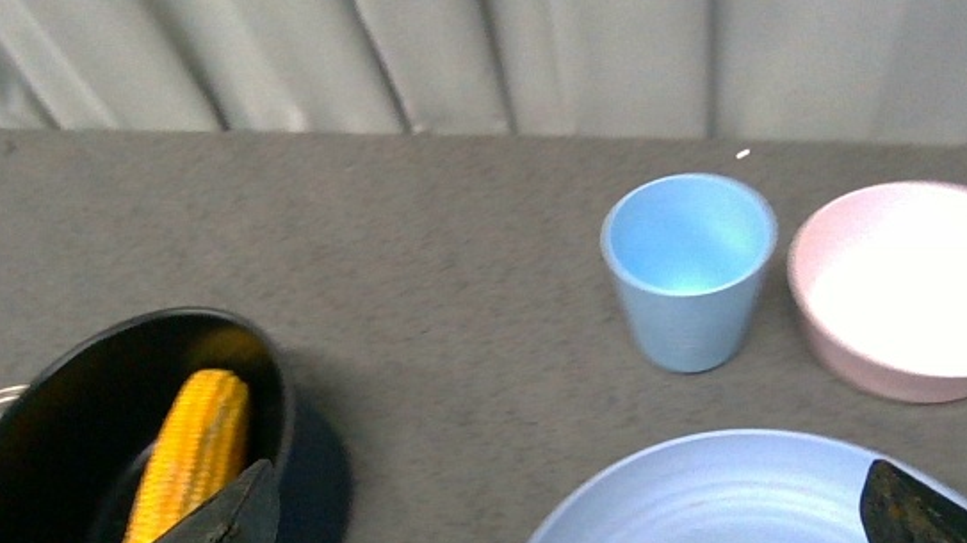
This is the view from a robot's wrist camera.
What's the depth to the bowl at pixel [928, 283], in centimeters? Roughly 37.4 centimeters from the viewpoint.
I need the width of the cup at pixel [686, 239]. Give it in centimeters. I'd put it at 7.4 centimeters.
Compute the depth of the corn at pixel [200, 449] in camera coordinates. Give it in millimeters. The corn at pixel [200, 449] sits about 370 millimeters away.
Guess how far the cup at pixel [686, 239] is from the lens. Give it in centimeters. It's 37.0 centimeters away.
